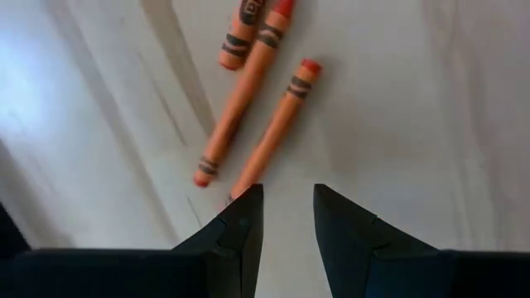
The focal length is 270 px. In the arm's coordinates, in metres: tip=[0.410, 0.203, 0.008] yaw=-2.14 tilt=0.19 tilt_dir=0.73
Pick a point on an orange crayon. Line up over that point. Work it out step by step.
Orange crayon: pixel (240, 37)
Spot straight below the gripper: (294, 186)
Error right in the picture ≈ -0.020 m
Error up in the picture ≈ 0.062 m
Picture right, in the arm's axes = (cos(yaw), sin(yaw)) = (cos(-2.14), sin(-2.14)) = (-0.539, -0.842)
Picture up, in the arm's axes = (-sin(yaw), cos(yaw)) = (0.842, -0.539)
Move = error right · picture right + error up · picture up = -0.020 · (-0.539, -0.842) + 0.062 · (0.842, -0.539) = (0.063, -0.017) m
Goal = tip + move = (0.410, 0.203) + (0.063, -0.017) = (0.473, 0.186) m
Distance to move = √(0.063² + (-0.017)²) = 0.065 m
Lined up before the move (within 0.02 m)? 0.065 ≥ 0.02, so no
